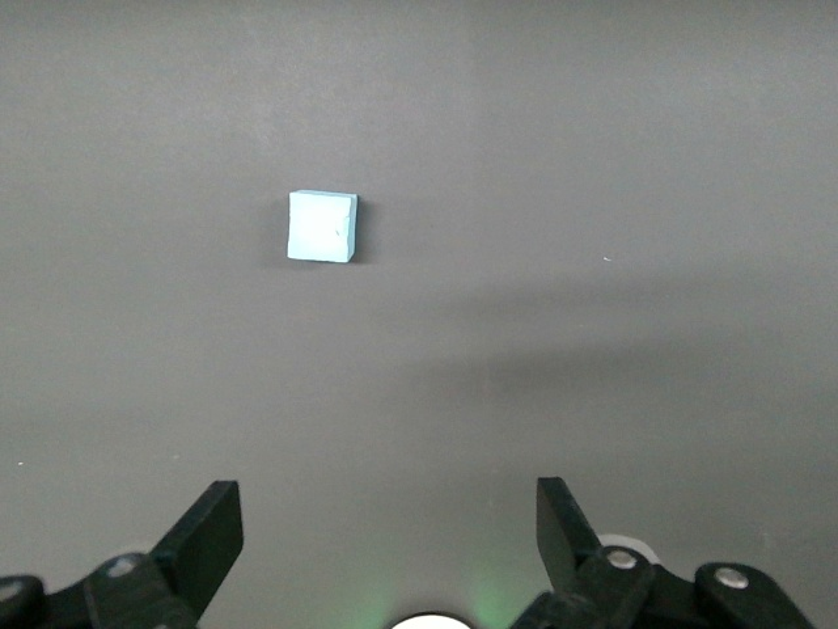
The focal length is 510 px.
### Along the approach axis only, how far from the fingertips to the blue block at [321, 228] (meters)? Digits only.
0.329

### is the blue block at [321, 228] left of the jaws
True or false?
true

